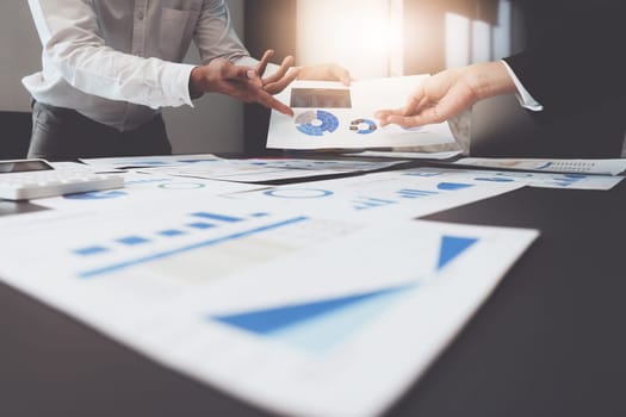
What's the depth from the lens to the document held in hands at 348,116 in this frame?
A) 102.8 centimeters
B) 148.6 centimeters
A)
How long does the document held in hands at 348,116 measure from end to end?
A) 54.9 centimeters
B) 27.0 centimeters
B)
